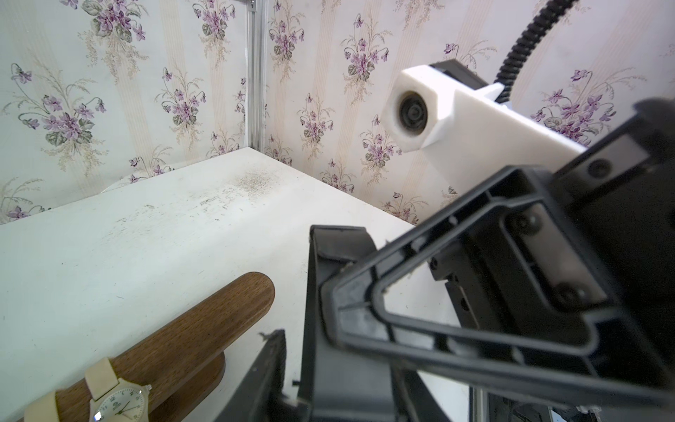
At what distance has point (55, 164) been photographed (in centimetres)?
42.3

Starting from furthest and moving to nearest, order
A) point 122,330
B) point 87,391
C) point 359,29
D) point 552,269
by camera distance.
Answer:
point 359,29
point 122,330
point 87,391
point 552,269

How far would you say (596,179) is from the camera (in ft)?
0.250

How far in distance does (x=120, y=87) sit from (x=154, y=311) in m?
0.429

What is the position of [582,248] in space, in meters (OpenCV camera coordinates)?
(0.073, 0.011, 0.069)

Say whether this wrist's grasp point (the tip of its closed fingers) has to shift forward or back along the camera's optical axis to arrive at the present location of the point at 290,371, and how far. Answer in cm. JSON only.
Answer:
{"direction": "back", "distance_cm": 2.4}

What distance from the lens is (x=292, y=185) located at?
63.2 centimetres

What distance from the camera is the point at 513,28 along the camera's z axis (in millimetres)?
448

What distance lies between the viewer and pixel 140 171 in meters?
0.554

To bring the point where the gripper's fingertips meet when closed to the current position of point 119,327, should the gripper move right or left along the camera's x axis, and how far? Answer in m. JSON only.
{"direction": "left", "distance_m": 0.263}

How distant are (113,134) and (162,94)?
0.131 m

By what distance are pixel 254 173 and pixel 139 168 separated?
0.832ft

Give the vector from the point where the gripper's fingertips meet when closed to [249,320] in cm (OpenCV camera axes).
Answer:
(-8.9, 6.1, 15.5)

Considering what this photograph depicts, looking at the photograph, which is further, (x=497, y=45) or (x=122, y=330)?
(x=497, y=45)

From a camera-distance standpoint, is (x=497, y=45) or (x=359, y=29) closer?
(x=497, y=45)

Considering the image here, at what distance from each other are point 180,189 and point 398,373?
1.940 ft

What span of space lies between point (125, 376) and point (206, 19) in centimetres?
67.3

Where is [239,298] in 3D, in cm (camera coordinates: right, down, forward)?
(-10.2, 9.3, 25.9)

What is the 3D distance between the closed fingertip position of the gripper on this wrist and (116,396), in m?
0.191

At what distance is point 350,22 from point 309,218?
45.2cm

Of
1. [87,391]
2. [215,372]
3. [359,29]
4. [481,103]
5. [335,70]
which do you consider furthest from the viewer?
[335,70]

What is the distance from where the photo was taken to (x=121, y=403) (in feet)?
0.559

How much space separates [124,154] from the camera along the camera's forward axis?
51.4cm

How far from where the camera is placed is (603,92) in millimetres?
425

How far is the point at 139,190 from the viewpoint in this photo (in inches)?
19.56

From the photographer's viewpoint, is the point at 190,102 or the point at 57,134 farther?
the point at 190,102

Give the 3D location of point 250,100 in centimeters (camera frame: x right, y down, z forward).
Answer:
(-26.3, -32.1, 75.1)
